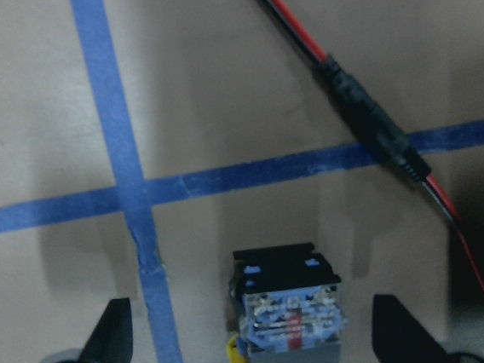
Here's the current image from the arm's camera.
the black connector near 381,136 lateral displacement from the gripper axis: Right 46 millimeters
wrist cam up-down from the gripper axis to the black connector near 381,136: Up 69 millimeters
